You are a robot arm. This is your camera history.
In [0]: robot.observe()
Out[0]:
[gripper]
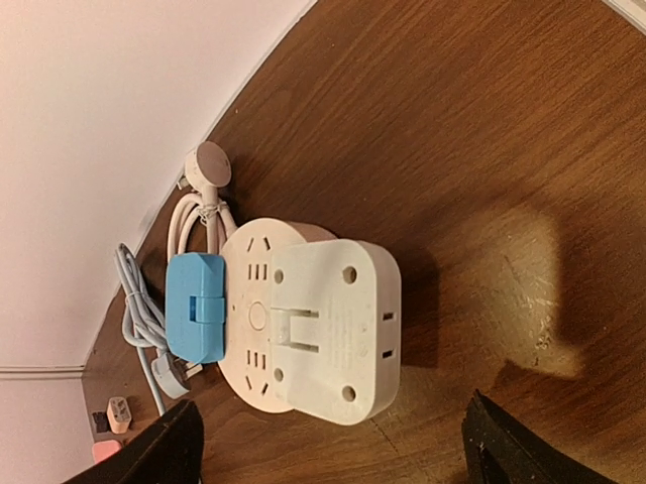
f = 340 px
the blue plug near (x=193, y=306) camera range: 0.185 m.
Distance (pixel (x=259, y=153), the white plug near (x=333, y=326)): 0.156 m.
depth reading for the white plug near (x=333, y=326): 0.113 m.
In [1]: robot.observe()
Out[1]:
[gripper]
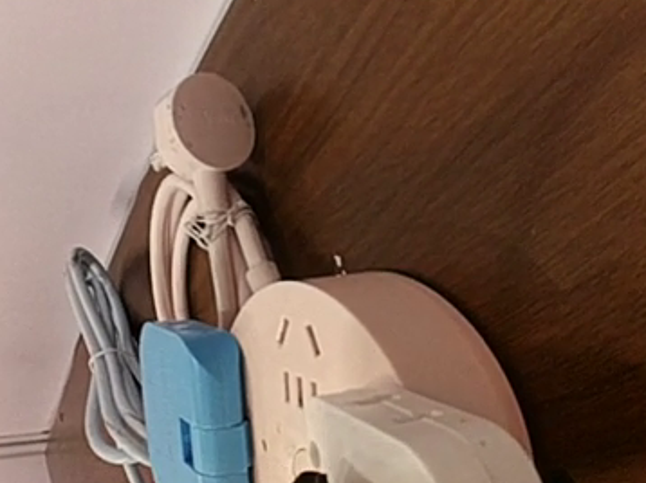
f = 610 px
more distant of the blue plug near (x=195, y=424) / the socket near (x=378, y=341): The blue plug.
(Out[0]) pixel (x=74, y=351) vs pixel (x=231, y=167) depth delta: 0.376 m.
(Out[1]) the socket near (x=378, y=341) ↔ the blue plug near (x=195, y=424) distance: 0.071 m.
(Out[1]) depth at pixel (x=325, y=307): 0.133 m.
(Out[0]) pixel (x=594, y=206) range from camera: 0.099 m.
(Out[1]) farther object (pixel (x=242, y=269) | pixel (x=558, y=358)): Pixel (x=242, y=269).
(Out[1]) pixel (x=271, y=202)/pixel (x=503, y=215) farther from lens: Pixel (x=271, y=202).
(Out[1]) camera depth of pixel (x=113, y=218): 0.421 m.
